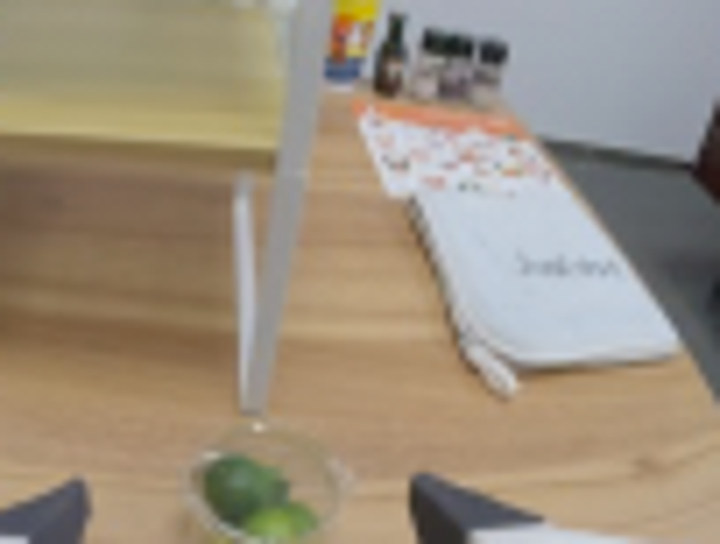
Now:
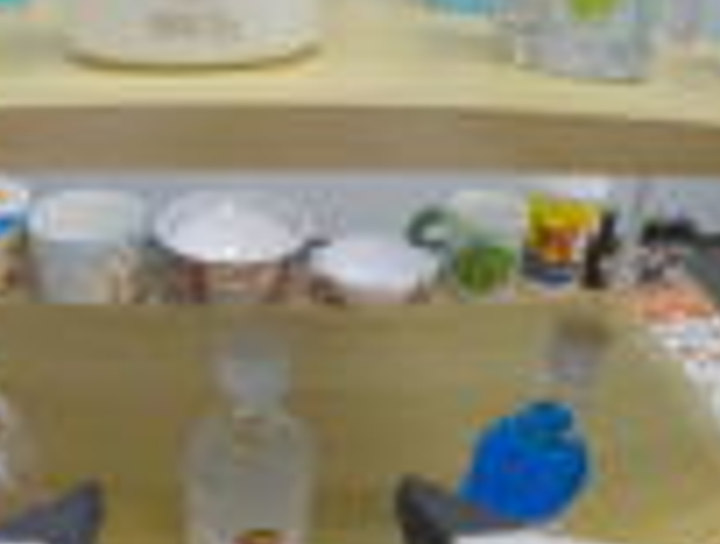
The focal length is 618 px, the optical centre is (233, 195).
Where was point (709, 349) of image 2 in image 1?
[499, 162]
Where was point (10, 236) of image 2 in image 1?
out of view
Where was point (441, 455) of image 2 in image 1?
out of view
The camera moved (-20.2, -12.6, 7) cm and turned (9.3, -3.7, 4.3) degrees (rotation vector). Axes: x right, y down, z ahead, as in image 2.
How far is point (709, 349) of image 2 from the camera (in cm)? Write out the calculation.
Match in image 1: (499, 162)
Lens distortion: too large to triangulate
Depth ≈ 49.5 cm
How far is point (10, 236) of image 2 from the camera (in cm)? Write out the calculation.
Match in image 1: out of view, so can't triangulate
Depth ≈ 56.1 cm
